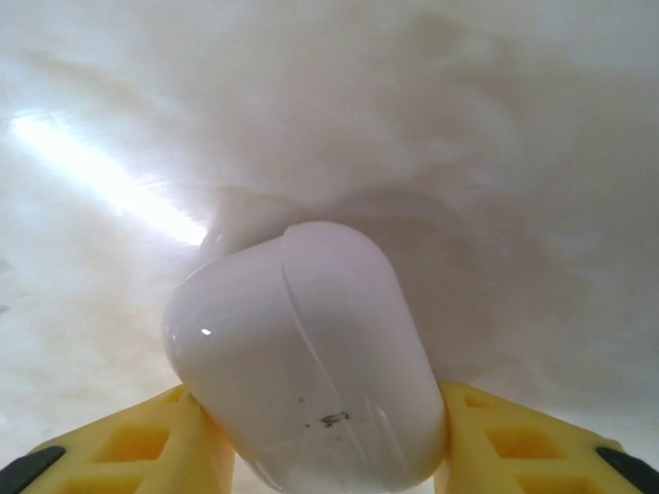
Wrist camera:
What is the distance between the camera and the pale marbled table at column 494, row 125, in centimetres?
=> 7.0
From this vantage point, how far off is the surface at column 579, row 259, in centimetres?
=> 8.0
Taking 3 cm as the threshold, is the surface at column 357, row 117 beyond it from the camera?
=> Yep
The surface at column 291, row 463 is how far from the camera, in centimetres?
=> 7.8
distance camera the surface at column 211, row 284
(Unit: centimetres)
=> 7.1
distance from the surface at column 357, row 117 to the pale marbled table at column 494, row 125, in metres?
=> 0.024
